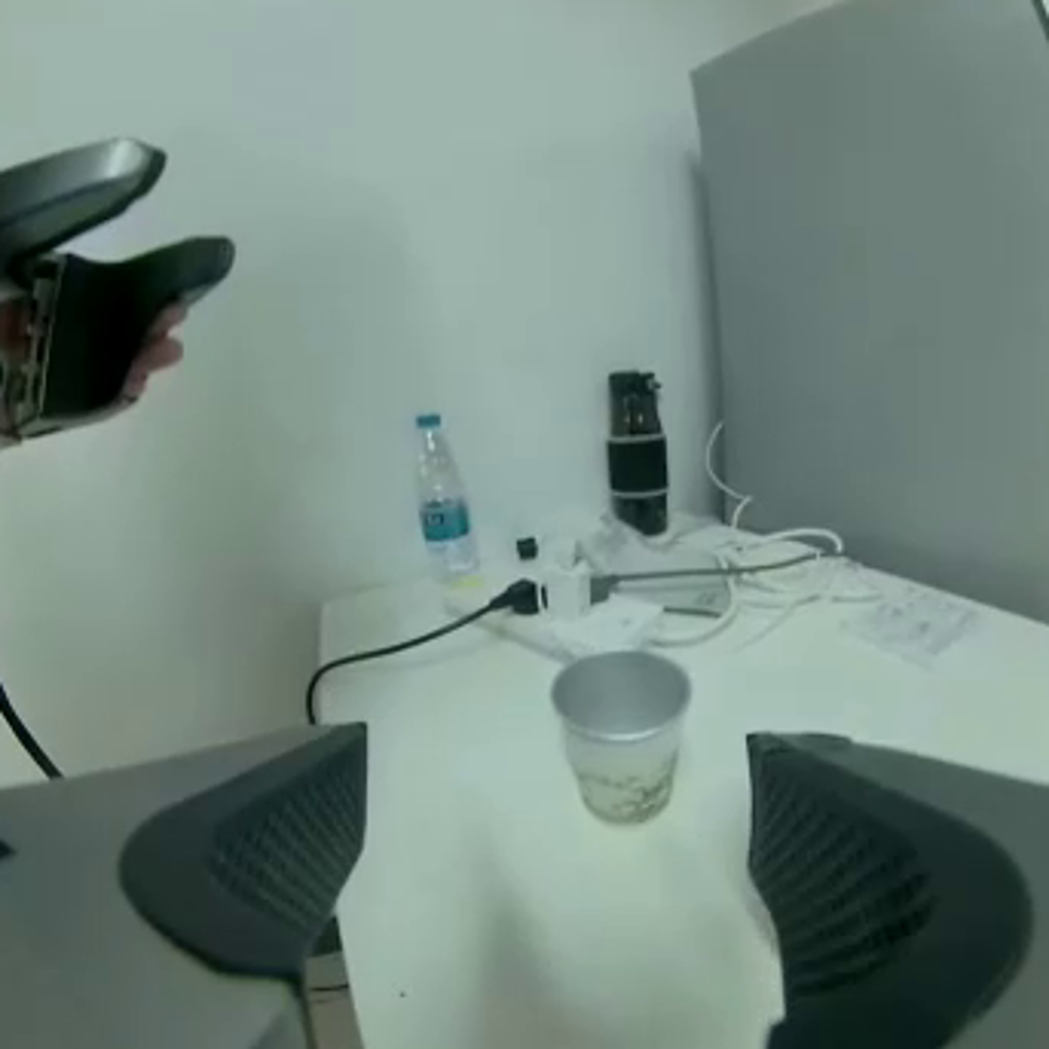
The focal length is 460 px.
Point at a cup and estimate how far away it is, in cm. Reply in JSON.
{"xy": [622, 701], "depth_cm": 26.9}
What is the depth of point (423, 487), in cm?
59.4
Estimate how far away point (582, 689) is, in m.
0.262
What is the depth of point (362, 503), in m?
0.586
